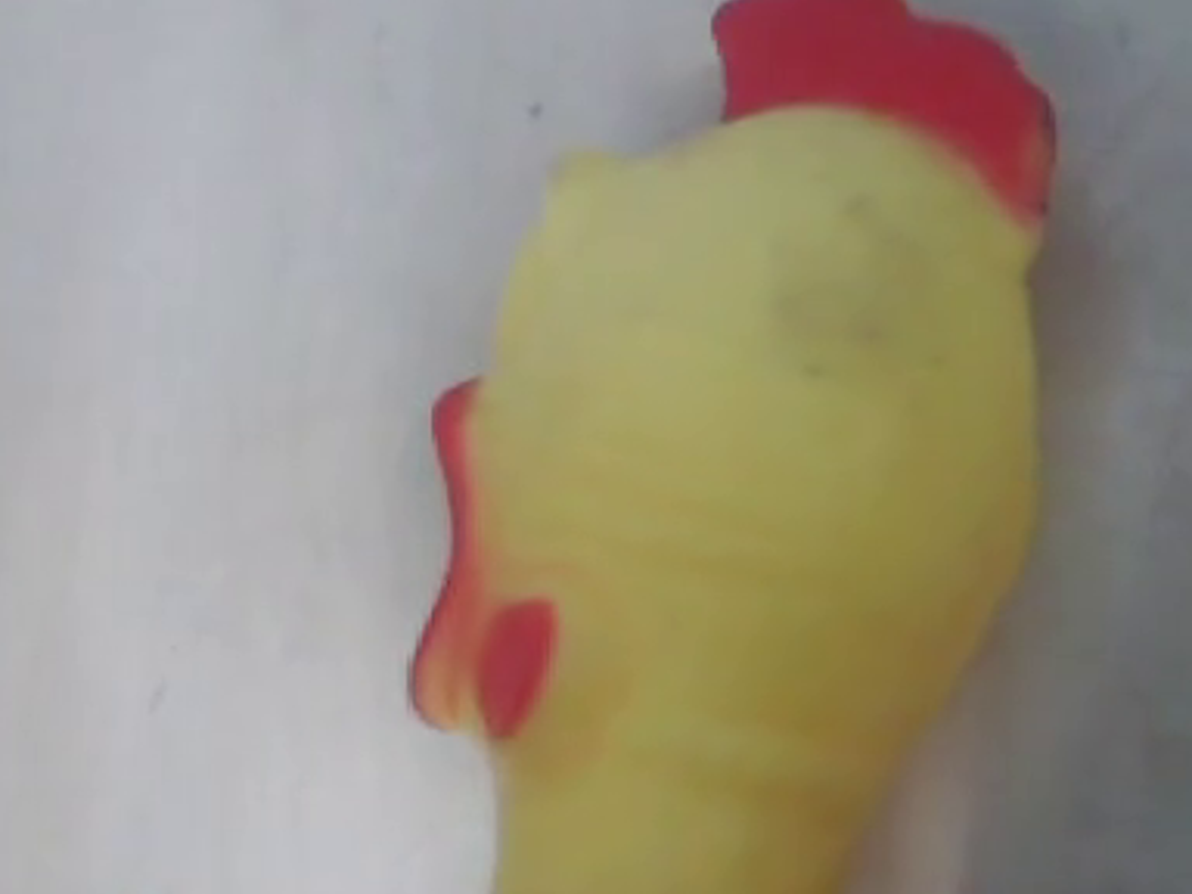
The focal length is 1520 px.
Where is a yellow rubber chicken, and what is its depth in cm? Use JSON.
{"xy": [740, 445], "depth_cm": 10.4}
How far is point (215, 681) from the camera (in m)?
0.17
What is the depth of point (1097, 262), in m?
0.13
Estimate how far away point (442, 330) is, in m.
0.16
